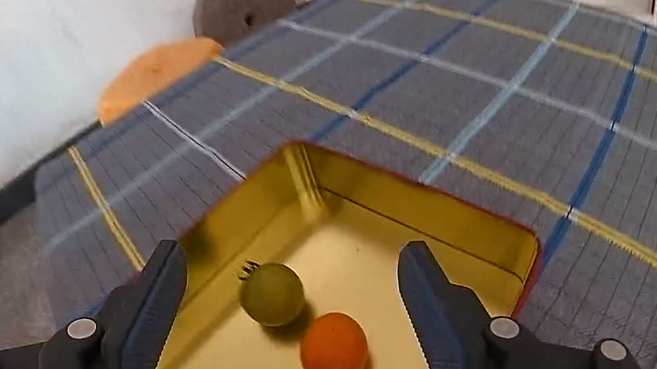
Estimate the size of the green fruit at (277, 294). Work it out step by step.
Real size ≈ 3.6 cm
Endpoints: (240, 293), (304, 295)
Size in pixels = √((304 − 240)² + (295 − 293)²) = 64 px
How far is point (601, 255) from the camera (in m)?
0.19
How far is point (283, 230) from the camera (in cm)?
27.9
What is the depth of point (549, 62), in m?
0.34
